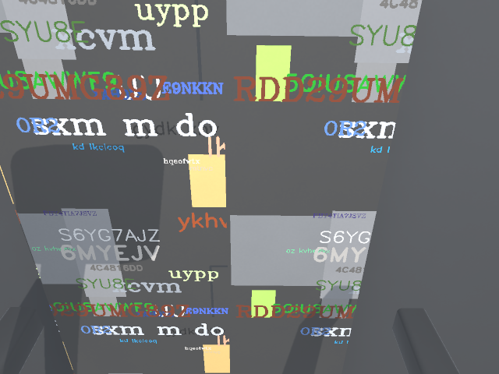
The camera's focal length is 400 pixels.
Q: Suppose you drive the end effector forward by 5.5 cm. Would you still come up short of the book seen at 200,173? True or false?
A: false
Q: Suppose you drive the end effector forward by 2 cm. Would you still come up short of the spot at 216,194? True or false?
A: true
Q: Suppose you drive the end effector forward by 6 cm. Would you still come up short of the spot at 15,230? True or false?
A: false
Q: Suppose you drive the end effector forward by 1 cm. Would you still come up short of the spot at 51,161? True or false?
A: true
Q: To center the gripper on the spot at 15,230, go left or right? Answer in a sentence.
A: To center on the spot at 15,230, the arm must translate left.
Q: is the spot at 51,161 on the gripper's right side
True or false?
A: false
